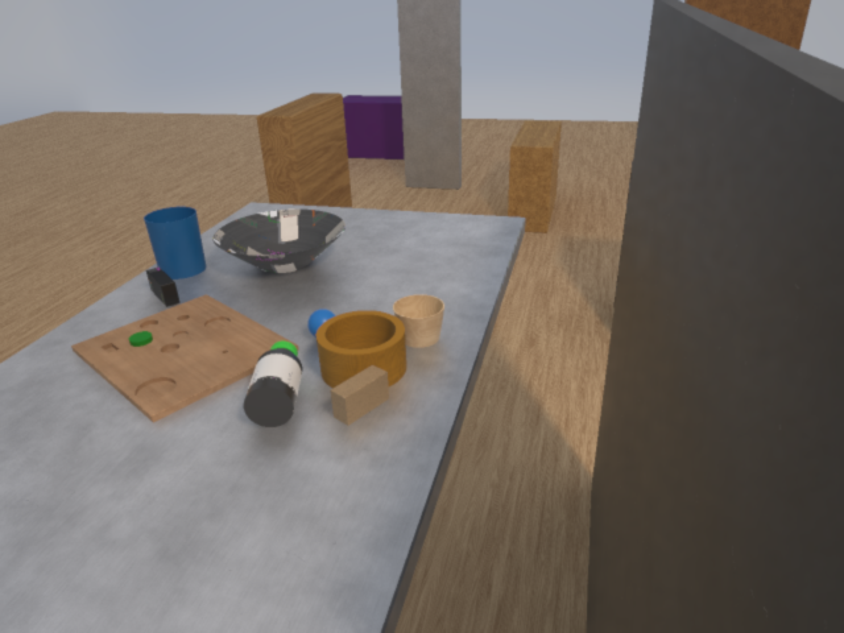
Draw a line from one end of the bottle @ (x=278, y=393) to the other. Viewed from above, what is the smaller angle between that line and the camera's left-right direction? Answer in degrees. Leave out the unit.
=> 87
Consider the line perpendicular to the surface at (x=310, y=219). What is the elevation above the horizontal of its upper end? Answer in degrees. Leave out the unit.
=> 47
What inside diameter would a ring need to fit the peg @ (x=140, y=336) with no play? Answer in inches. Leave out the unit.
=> 1
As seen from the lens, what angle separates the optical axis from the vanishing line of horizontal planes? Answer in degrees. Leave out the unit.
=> 28
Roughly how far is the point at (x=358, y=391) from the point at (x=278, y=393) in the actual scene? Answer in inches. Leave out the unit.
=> 3
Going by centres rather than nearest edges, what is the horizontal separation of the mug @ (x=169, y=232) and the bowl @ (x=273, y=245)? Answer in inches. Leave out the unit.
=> 6
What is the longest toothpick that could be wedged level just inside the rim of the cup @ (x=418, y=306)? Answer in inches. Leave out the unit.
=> 2
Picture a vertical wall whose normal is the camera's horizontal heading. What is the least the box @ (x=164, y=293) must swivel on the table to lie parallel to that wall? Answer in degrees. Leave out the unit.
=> 52
